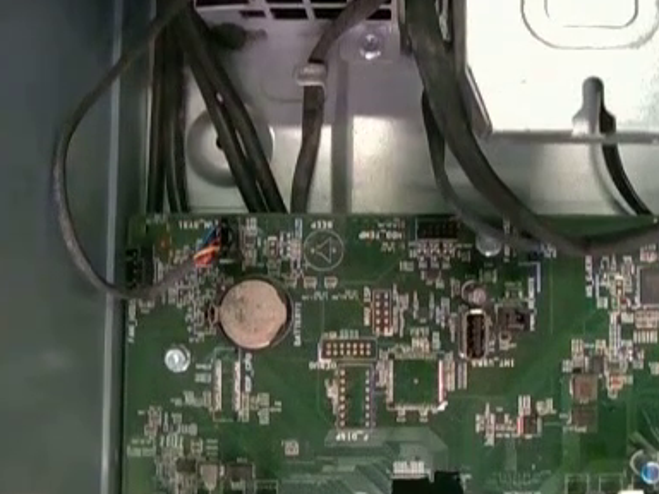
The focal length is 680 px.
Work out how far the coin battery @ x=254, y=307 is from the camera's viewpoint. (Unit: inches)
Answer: 8.0in
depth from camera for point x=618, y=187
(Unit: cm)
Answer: 20.8cm
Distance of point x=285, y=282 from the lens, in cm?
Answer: 21.0cm
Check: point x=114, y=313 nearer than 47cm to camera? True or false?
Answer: true
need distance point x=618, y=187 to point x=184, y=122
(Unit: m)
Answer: 0.143m
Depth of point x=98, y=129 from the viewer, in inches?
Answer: 7.8in
